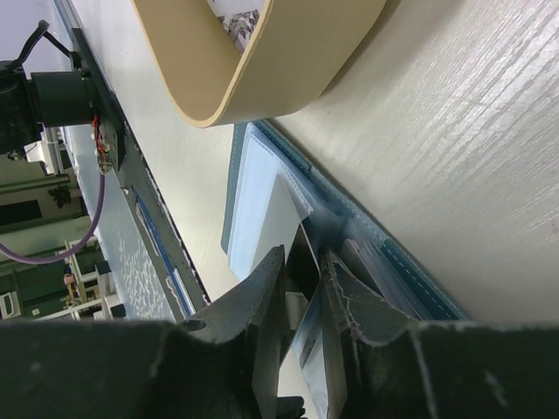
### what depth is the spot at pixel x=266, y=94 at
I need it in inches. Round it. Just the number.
4

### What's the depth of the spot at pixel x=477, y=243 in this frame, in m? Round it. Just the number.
0.10

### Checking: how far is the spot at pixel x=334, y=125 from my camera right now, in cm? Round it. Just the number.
14

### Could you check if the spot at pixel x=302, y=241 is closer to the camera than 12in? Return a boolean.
True

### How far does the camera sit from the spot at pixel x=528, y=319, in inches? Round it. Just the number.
4

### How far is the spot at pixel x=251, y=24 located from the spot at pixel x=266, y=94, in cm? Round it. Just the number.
5

